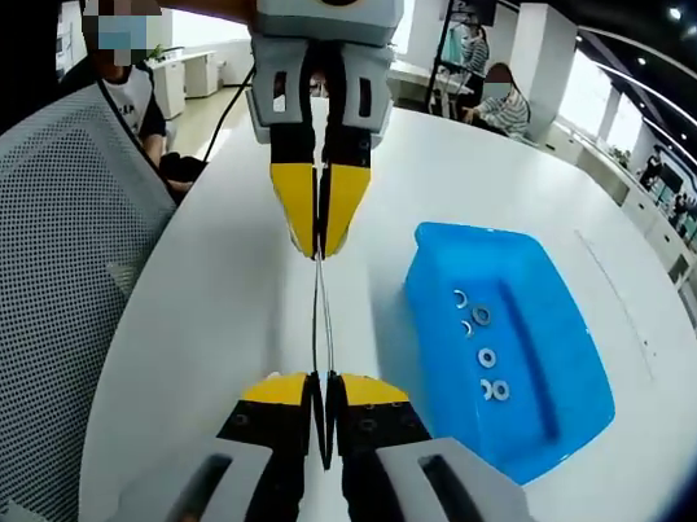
Operator: the depth at pixel (x=500, y=250)?
Robot: 204 mm
Operator: Checking: how far is pixel (x=410, y=95) from my camera right now?
Robot: 2288 mm
Operator: How far is pixel (x=478, y=193) from where the picture was taken?
Robot: 351 mm
